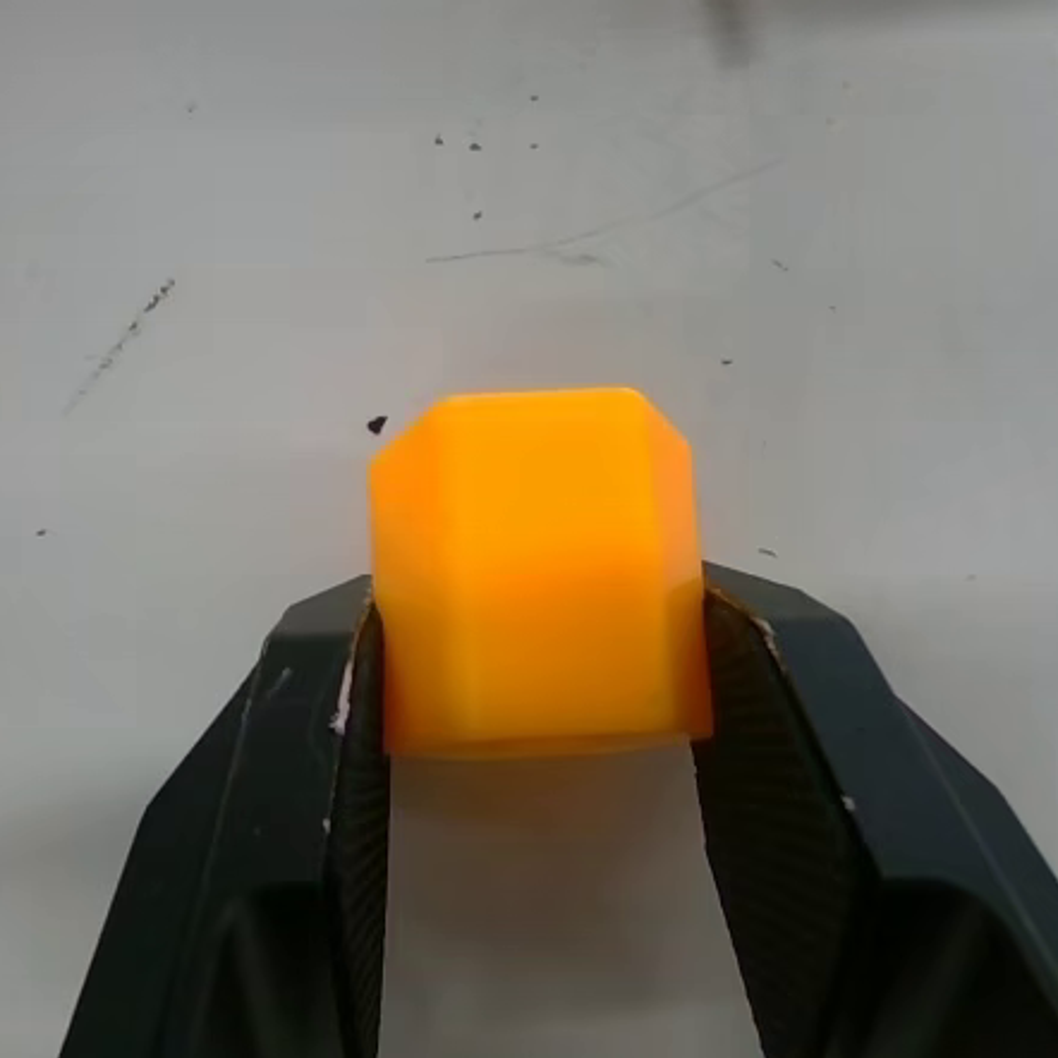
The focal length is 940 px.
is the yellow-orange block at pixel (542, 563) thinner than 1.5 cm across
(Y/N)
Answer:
N.
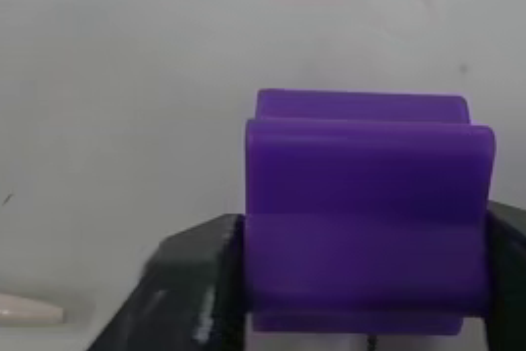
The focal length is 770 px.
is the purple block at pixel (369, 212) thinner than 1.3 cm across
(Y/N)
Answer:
N.
